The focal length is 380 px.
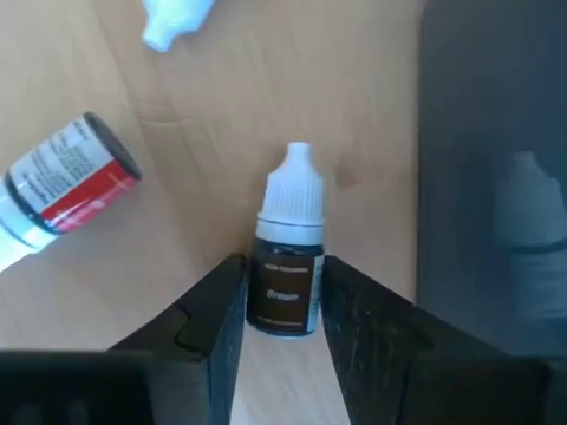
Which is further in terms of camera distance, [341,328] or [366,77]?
[366,77]

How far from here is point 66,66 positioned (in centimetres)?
8.5

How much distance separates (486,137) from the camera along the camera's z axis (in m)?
0.121

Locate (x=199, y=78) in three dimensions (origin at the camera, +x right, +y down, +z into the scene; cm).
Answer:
(-2.1, -3.3, 9.4)

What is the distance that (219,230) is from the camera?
102 millimetres

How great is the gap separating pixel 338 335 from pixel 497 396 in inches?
1.92

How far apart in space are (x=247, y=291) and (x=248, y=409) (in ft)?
0.133

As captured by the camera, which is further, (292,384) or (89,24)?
(292,384)

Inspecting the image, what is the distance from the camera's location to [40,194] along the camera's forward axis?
73 millimetres

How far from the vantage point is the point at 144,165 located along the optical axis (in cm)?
9.4

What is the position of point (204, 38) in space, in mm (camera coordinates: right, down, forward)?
(-19, -43, 93)

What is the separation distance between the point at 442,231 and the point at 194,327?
0.087 m

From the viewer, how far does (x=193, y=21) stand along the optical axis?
8.4cm

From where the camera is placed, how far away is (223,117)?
0.098 meters

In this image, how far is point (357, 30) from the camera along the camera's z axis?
10.5cm

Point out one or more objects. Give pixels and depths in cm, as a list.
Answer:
- tray (463, 183): 12.2 cm
- brown bottle (284, 255): 9.4 cm
